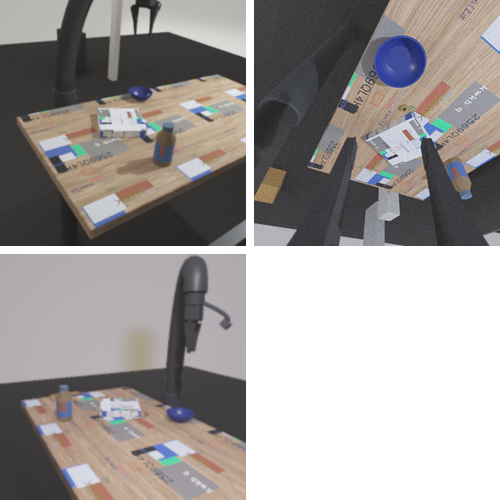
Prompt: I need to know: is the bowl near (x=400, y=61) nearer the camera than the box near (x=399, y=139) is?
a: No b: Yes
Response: b: Yes

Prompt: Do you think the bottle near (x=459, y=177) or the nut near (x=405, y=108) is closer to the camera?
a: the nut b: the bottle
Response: a: the nut

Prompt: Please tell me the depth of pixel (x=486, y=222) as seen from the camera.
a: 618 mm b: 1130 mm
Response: a: 618 mm

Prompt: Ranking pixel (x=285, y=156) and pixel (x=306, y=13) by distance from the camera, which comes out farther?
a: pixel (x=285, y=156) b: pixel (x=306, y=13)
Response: a: pixel (x=285, y=156)

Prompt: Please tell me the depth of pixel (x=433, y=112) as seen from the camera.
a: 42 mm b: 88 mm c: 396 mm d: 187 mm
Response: c: 396 mm

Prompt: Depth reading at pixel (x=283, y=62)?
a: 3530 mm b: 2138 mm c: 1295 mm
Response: c: 1295 mm

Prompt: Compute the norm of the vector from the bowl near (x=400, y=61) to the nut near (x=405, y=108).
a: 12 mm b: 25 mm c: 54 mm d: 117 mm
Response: d: 117 mm

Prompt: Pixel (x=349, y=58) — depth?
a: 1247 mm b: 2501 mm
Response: a: 1247 mm

